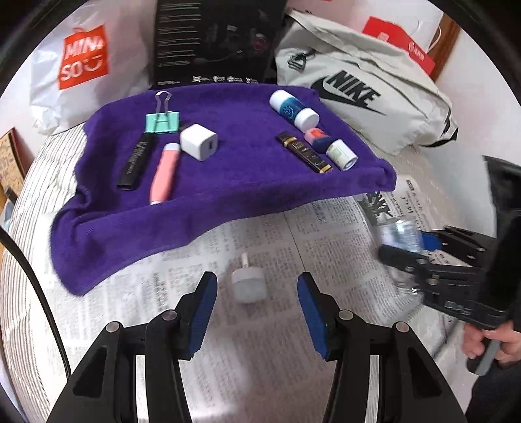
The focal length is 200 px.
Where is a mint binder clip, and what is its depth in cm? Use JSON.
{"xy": [162, 121], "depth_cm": 19.9}
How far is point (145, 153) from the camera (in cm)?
17.5
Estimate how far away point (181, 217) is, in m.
0.14
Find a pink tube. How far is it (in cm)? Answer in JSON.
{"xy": [164, 172], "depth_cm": 16.5}
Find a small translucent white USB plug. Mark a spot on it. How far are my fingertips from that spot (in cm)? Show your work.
Where the fingertips would meet: pixel (257, 277), depth ≈ 13.1 cm
Small translucent white USB plug: pixel (249, 284), depth ≈ 13.4 cm
Forward = object depth − fingertip depth = 13.4 − 13.1 = 0.3 cm
Right of the fingertips ≈ -0.5 cm
Down from the fingertips ≈ 0.6 cm
Straight-line distance = √(forward² + right² + down²) = √(0.3² + (-0.5)² + 0.6²) = 0.8 cm
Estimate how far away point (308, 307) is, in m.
0.09
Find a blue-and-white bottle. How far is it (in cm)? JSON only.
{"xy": [293, 109], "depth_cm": 24.1}
